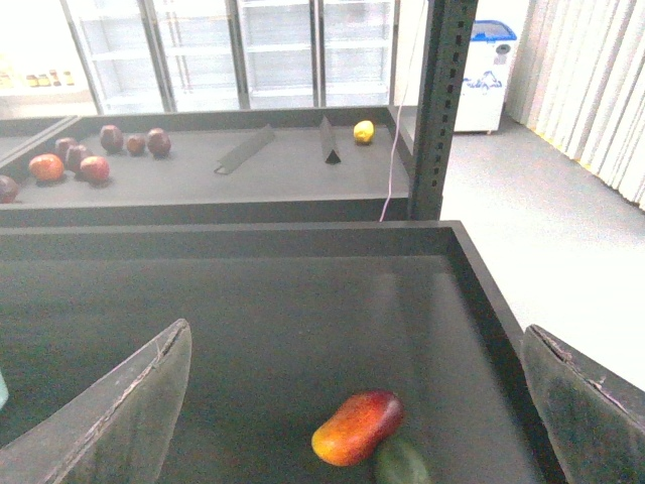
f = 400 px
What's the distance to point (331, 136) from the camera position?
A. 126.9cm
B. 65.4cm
A
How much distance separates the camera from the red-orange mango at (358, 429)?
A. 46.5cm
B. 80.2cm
A
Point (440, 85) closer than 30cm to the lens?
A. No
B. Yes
A
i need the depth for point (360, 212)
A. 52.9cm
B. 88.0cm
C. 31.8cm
B
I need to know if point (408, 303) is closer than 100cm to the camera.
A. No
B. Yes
B
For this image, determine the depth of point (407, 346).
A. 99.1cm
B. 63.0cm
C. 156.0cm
B
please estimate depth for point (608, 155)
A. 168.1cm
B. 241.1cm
B
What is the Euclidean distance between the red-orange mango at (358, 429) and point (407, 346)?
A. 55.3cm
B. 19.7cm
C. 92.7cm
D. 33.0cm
B
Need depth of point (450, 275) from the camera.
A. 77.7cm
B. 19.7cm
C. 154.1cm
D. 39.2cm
A
